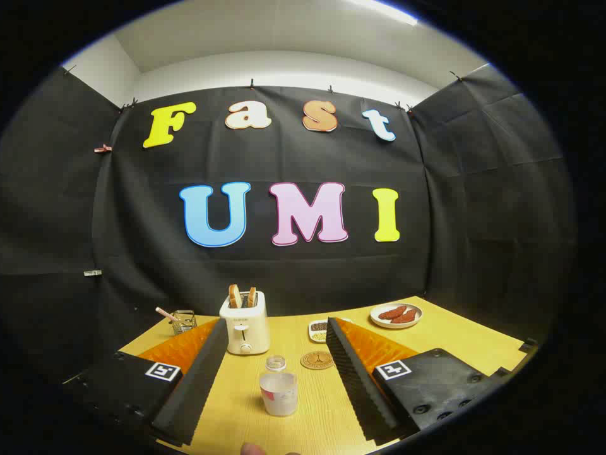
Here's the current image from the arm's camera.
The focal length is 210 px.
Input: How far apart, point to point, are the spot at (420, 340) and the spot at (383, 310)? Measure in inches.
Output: Around 10.0in
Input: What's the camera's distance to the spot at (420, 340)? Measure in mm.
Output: Around 475mm
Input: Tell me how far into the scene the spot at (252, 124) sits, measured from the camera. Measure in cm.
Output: Around 85.8cm
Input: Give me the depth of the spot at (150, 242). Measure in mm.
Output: Around 683mm
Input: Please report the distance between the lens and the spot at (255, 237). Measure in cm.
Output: Around 81.5cm
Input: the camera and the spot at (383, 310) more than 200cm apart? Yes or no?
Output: No
